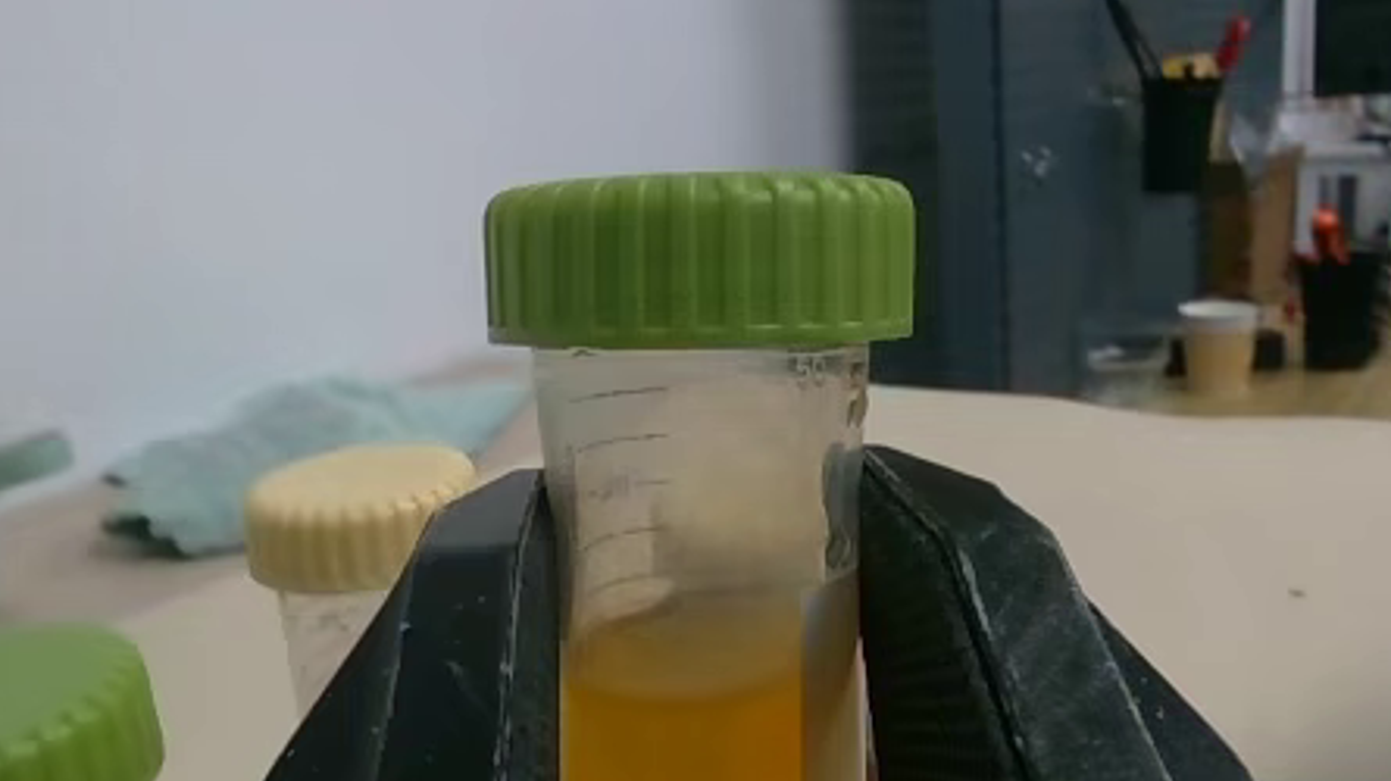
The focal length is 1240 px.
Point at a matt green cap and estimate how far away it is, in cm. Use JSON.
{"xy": [682, 257], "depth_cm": 7.8}
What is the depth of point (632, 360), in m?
0.09
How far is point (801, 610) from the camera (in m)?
0.09
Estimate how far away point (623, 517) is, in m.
0.09
